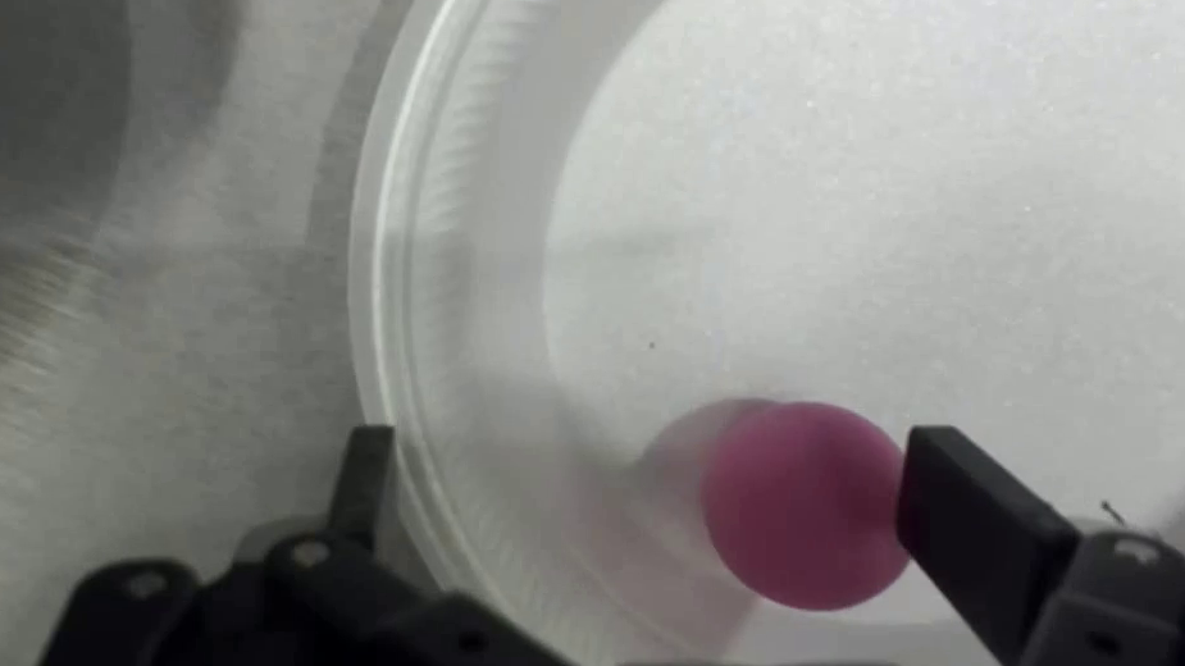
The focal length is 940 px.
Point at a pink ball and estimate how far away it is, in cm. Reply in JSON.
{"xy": [803, 509], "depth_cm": 18.1}
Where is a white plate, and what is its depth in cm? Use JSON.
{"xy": [921, 194], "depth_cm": 19.4}
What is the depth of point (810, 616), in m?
0.215
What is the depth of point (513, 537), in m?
0.198
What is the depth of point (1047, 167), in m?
0.193
